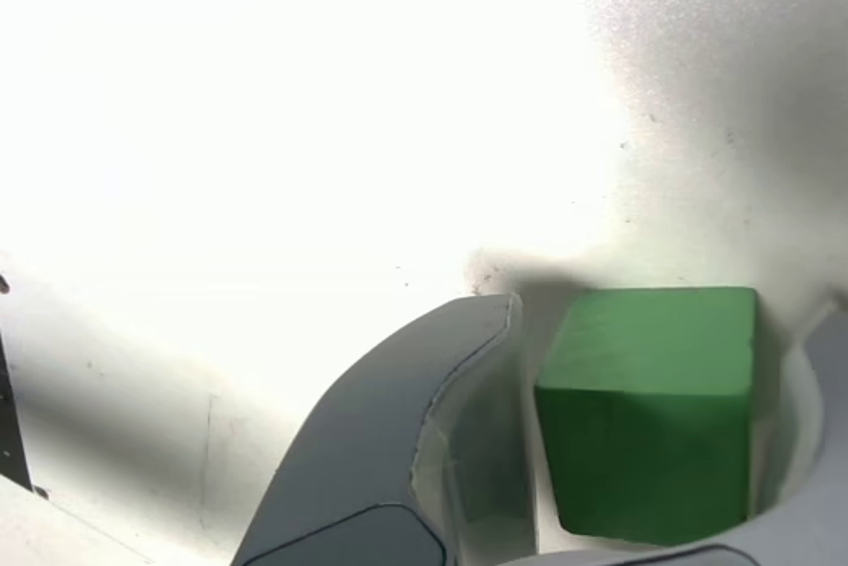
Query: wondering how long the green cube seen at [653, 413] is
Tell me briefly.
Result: Roughly 5.5 cm.
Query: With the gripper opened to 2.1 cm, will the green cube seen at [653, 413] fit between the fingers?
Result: nope
